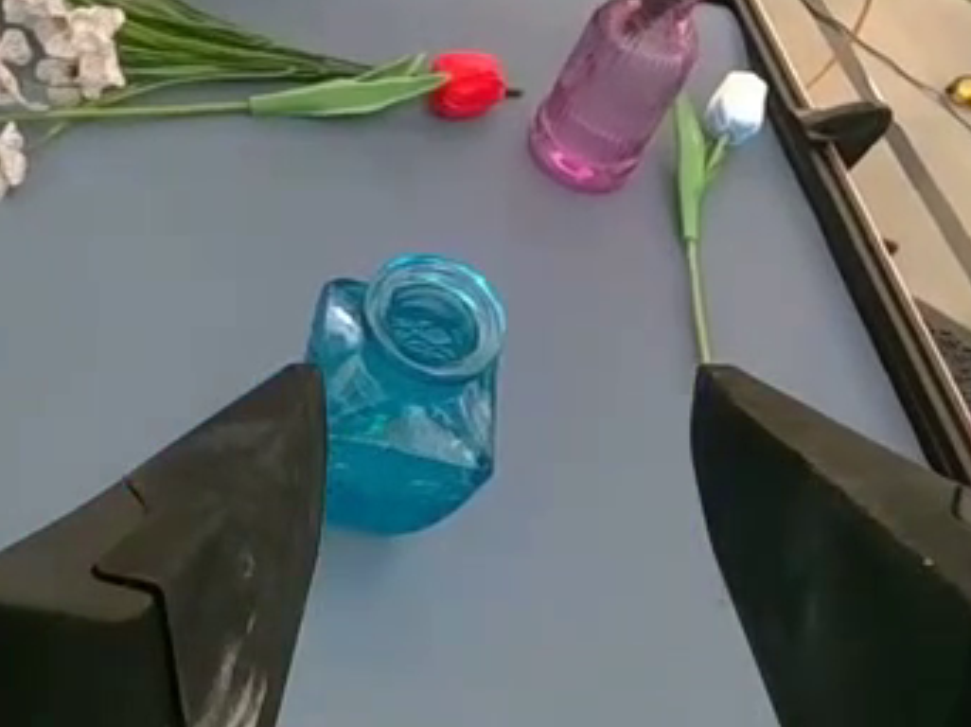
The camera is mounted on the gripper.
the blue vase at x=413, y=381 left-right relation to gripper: Left.
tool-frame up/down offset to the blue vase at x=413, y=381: 8.3 cm down.
